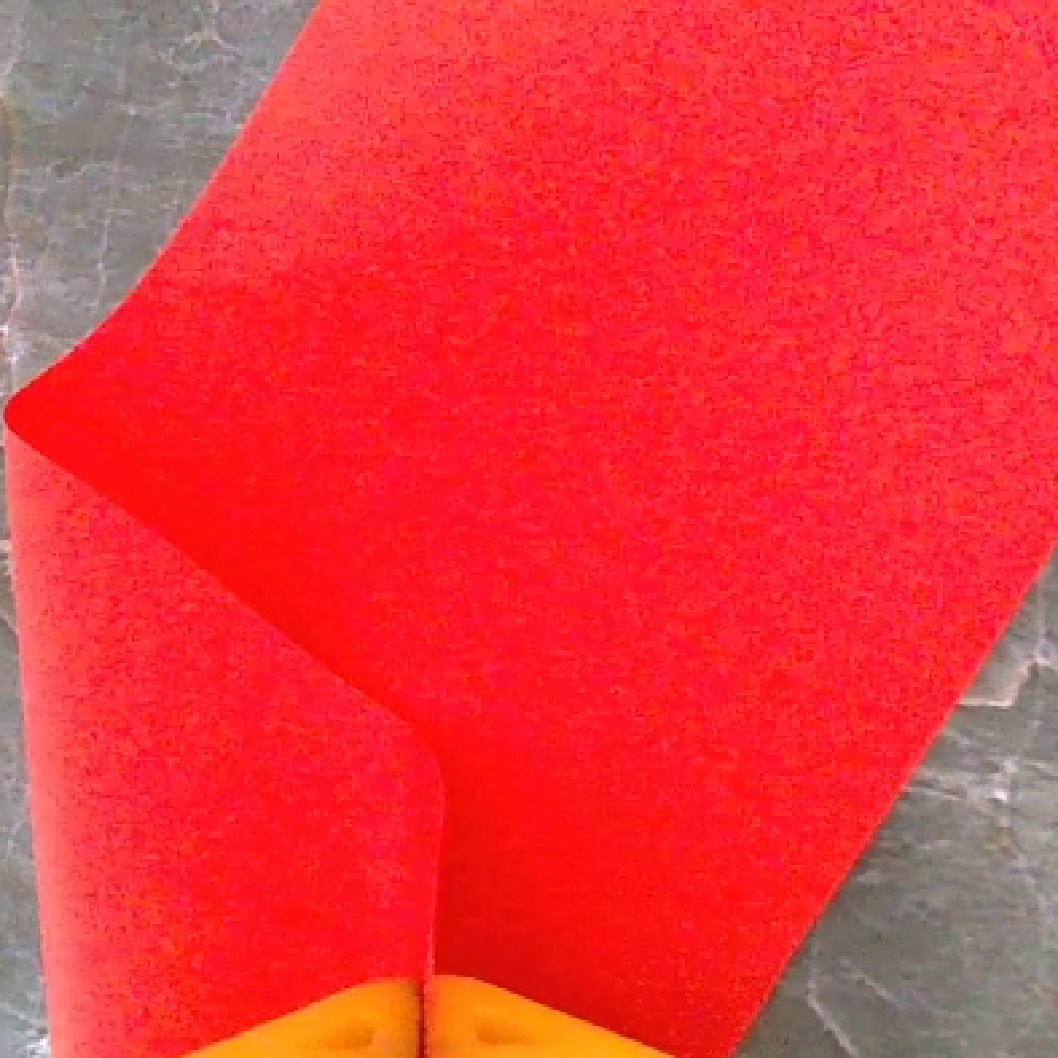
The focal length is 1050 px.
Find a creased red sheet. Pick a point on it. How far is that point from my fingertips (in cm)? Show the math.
Where the fingertips would meet: at (431, 1030), depth ≈ 9.3 cm
Creased red sheet: at (610, 396), depth ≈ 9.9 cm
Ahead = object depth - fingertip depth = 9.9 - 9.3 = 0.6 cm
Right of the fingertips ≈ 1.7 cm
Down from the fingertips ≈ -5.8 cm
Total distance = √(ahead² + right² + down²) = √(0.6² + 1.7² + (-5.8)²) = 6.1 cm
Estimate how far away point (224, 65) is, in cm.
12.7
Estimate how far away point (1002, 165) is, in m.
0.092
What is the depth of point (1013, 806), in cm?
8.6
